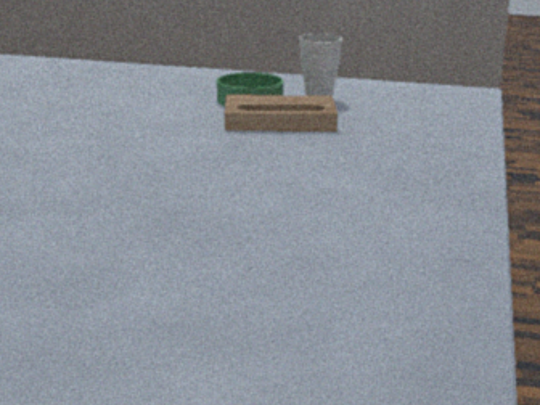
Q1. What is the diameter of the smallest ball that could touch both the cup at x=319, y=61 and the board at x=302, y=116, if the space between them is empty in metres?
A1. 0.033

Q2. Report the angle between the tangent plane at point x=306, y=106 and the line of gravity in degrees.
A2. 89

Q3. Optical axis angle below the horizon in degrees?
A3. 22

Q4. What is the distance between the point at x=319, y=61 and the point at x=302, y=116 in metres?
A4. 0.102

